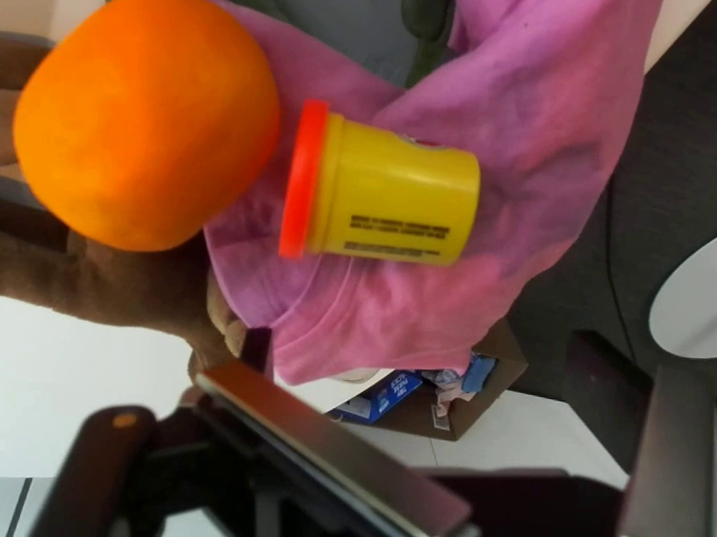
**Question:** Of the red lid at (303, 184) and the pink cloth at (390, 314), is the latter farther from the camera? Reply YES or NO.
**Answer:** YES

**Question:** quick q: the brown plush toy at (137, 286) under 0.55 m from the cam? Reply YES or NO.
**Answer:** YES

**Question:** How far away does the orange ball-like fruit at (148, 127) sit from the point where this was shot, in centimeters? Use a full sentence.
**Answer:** From the lens, the orange ball-like fruit at (148, 127) is about 12.4 cm away.

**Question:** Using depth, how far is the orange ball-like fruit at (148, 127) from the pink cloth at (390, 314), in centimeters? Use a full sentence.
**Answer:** The 3D distance between the orange ball-like fruit at (148, 127) and the pink cloth at (390, 314) comes to 11.9 cm.

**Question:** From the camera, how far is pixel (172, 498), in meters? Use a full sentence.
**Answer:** From where the picture was taken, pixel (172, 498) is about 0.106 m away.

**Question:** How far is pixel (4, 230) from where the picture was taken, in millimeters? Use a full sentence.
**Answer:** The z-distance from the camera to pixel (4, 230) is 220 mm.

